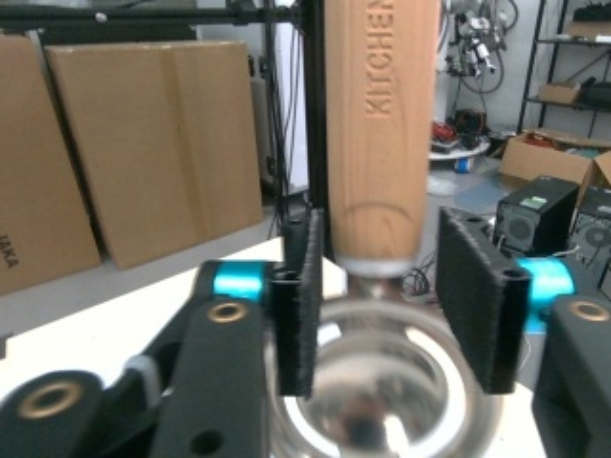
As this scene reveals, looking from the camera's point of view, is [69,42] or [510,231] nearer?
[510,231]

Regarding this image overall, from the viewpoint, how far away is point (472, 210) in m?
2.160

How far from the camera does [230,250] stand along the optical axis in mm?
2015

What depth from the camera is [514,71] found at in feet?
8.928

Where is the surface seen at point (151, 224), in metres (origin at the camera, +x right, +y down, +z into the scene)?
(-0.678, -0.021, 1.900)

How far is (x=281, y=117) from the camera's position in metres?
1.751

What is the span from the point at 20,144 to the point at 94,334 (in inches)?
54.96

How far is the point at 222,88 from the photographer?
1879 mm

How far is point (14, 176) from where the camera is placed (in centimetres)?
163.2

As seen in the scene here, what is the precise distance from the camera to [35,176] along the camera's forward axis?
1.672 m

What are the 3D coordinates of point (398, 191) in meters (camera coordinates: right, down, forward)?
(0.022, -0.009, 0.097)

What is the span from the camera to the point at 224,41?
6.149ft

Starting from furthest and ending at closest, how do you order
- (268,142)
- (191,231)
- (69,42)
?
(268,142), (191,231), (69,42)

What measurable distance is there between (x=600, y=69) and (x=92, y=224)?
2948 millimetres

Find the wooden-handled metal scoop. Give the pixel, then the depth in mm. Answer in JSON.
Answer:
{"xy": [380, 123], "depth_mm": 93}

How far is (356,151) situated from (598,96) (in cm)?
282.3

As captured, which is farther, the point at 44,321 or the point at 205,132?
the point at 205,132

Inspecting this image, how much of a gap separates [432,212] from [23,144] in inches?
71.95
